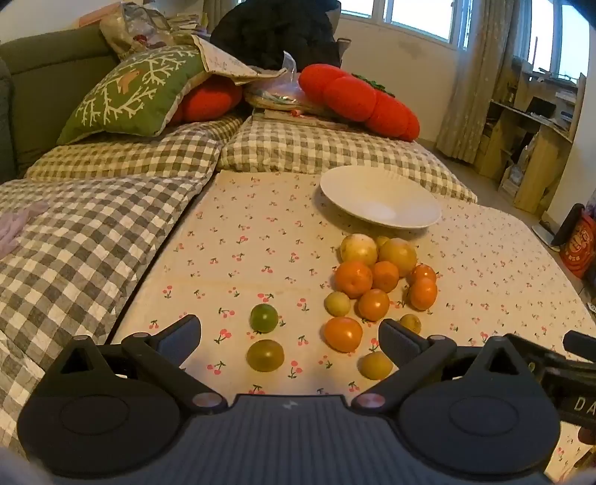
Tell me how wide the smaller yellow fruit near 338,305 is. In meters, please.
0.026 metres
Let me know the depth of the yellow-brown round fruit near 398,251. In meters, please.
0.322 metres
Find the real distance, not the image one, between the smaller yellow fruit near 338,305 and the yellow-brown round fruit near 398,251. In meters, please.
0.108 metres
